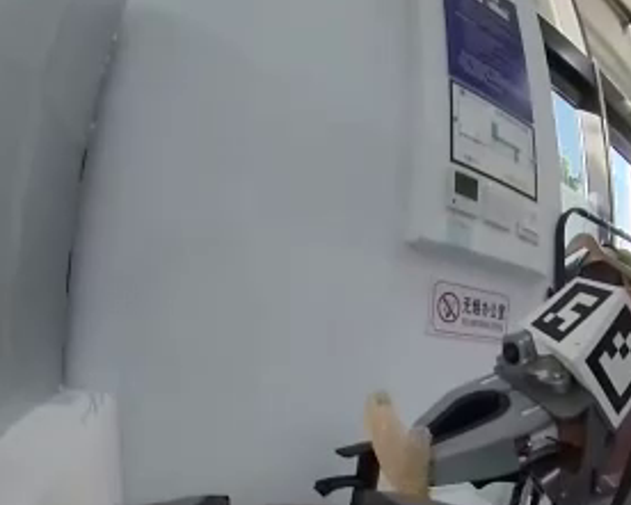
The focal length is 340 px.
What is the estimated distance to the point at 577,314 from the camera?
8.01 inches

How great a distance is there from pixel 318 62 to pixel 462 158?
36.2 centimetres

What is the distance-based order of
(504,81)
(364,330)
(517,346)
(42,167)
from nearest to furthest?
(517,346) → (42,167) → (364,330) → (504,81)

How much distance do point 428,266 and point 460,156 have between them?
254 mm

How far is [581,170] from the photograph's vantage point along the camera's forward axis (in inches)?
65.47

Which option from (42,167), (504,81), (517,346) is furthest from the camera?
(504,81)

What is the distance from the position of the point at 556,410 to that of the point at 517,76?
1012 mm

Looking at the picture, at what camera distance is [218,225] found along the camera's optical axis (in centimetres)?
55.7

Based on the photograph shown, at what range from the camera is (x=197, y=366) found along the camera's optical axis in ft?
1.675

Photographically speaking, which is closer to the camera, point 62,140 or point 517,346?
point 517,346

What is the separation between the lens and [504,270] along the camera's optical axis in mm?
806

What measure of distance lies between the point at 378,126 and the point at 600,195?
1.619m

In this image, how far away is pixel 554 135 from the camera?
91.5cm

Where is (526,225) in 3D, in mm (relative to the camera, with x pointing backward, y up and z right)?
(-795, 82, 519)

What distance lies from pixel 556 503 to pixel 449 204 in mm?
602

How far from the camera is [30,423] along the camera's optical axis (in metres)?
0.267

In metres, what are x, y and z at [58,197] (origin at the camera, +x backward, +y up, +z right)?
(-0.375, 0.081, -0.320)

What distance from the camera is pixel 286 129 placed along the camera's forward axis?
0.629 m

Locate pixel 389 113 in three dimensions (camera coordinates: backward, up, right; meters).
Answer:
(-0.724, 0.298, 0.157)

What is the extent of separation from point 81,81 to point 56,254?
23.5 centimetres

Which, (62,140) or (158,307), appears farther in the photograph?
(158,307)

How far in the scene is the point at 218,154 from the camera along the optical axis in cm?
57.3
